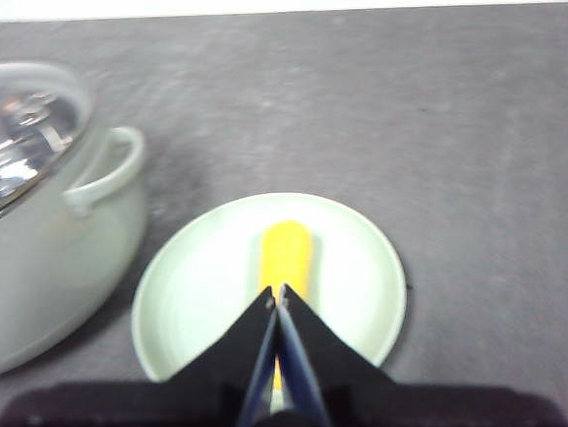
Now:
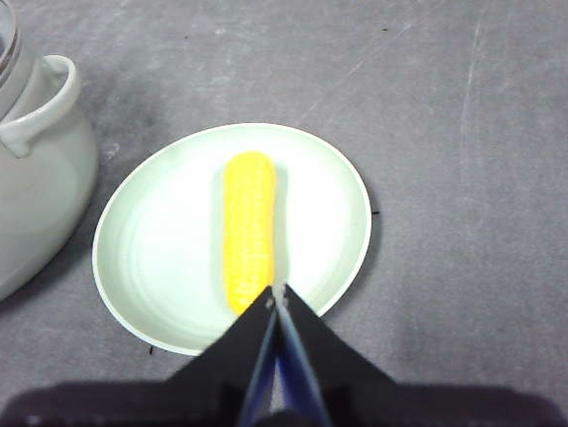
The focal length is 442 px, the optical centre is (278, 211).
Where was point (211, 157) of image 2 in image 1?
[251, 223]
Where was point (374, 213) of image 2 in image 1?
[408, 287]
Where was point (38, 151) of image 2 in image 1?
[97, 212]
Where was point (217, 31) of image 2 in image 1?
[264, 104]
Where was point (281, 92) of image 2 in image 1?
[320, 164]
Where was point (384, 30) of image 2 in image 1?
[422, 110]
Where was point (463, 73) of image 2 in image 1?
[497, 155]
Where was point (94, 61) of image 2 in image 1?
[149, 126]
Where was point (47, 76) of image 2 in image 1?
[112, 146]
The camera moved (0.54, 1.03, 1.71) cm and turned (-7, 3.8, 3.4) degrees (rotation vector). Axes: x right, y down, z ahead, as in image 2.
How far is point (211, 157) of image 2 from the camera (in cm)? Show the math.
In image 1: (251, 223)
Lens distortion: small
Without the rotation = (251, 223) rotated by (7, -3.8, -3.4) degrees = (220, 171)
Shift in y = 171 - 157 = 14 px
Pixels from centre = 171 - 211 = -40 px
Depth = (focal length * move down - pixels from centre * move ahead) / shift = (442 * 1.03 - (-40) * 1.71) / 14 = (455.26 - (-68.4)) / 14 = 523.66 / 14 = 37.4 cm
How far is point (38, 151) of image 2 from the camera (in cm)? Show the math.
In image 1: (97, 212)
Lens distortion: small
Without the rotation = (97, 212) rotated by (7, -3.8, -3.4) degrees = (59, 169)
Shift in x = 59 - 38 = 21 px
Pixels from centre = 59 - 278 = -219 px
Depth = (focal length * move right - pixels from centre * move ahead) / shift = (442 * 0.54 - (-219) * 1.71) / 21 = (238.68 - (-374.49)) / 21 = 613.17 / 21 = 29.2 cm
